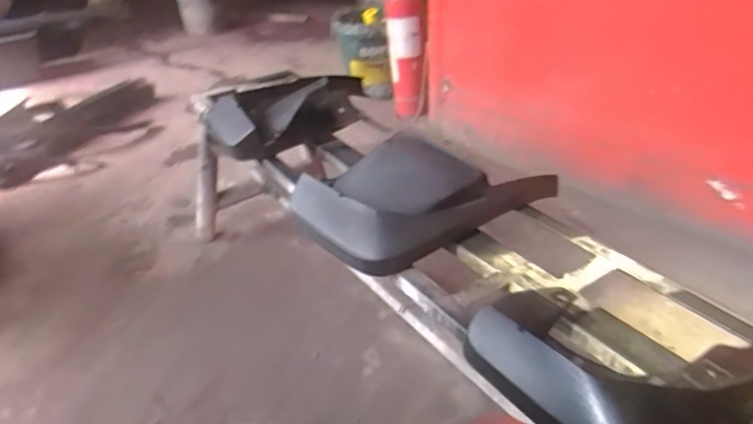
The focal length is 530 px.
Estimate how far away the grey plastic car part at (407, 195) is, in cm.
82.4
